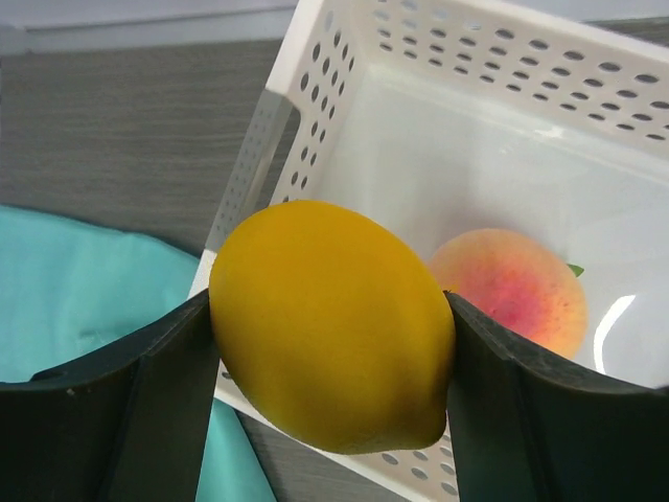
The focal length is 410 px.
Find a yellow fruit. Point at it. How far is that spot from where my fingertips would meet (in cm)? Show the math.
Where the fingertips would meet: pixel (328, 299), depth ≈ 14.9 cm
Yellow fruit: pixel (332, 319), depth ≈ 9.3 cm
Forward = object depth − fingertip depth = 9.3 − 14.9 = -5.6 cm
Right of the fingertips ≈ 0.2 cm
Down from the fingertips ≈ -0.2 cm
Distance = √(forward² + right² + down²) = √((-5.6)² + 0.2² + (-0.2)²) = 5.6 cm
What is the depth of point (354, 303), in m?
0.095
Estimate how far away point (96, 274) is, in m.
0.289
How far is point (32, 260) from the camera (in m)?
0.310
